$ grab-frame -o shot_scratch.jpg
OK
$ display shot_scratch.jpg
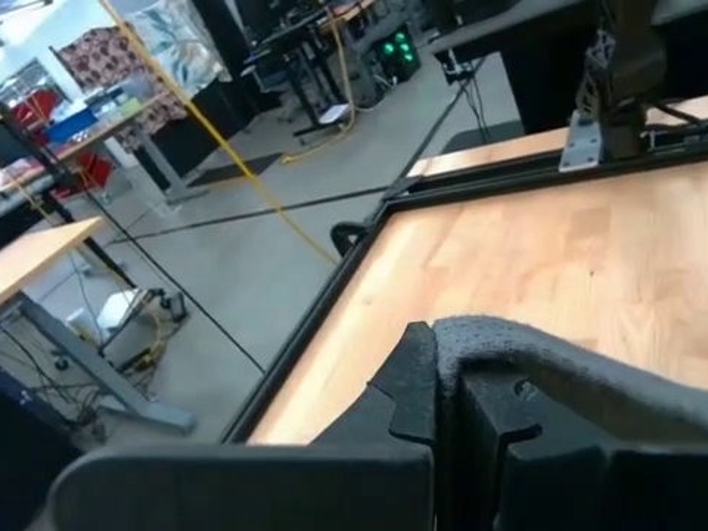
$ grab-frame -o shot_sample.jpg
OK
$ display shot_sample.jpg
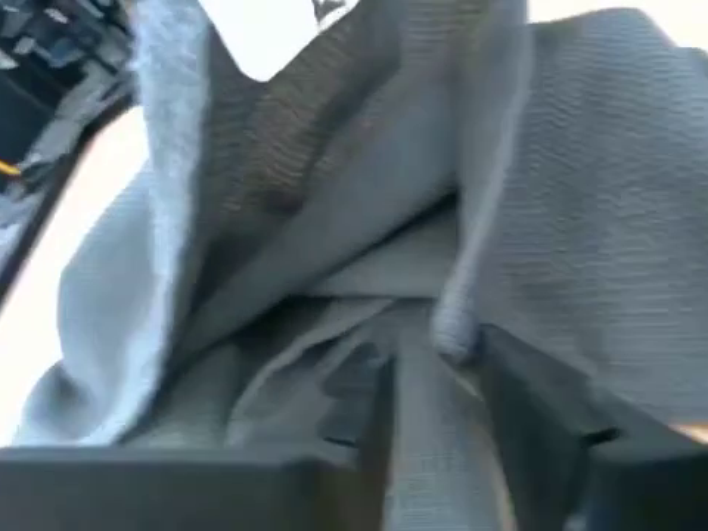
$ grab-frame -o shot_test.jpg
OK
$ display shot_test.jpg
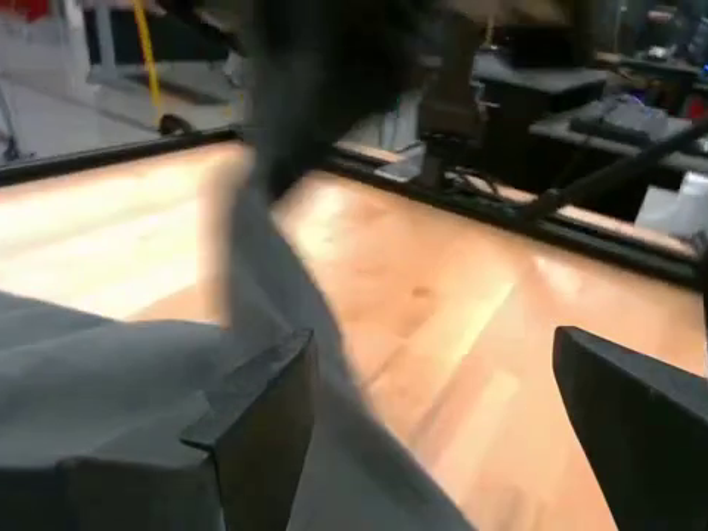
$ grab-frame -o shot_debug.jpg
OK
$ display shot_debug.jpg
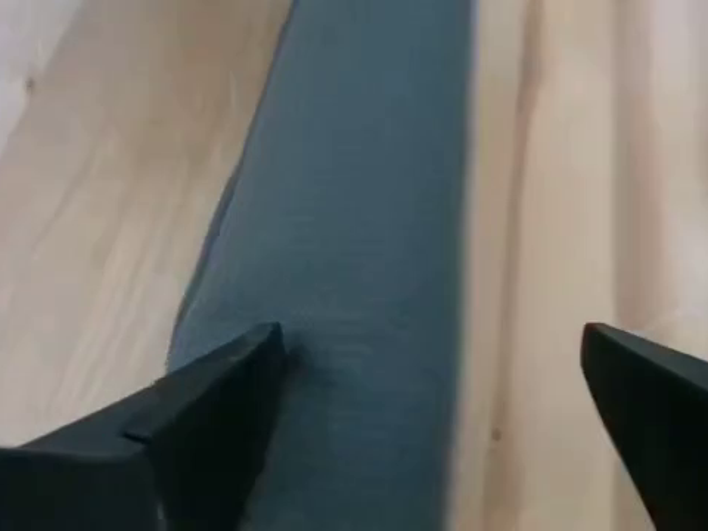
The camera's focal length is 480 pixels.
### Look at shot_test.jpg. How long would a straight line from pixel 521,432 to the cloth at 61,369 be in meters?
0.30

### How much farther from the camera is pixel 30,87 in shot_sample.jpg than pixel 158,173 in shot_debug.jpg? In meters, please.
4.95

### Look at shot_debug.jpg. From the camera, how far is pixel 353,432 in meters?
0.12

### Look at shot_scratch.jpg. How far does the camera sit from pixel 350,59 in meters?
5.17

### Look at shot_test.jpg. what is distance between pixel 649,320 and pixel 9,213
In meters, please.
0.66

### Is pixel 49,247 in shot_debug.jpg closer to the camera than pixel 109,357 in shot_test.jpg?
yes

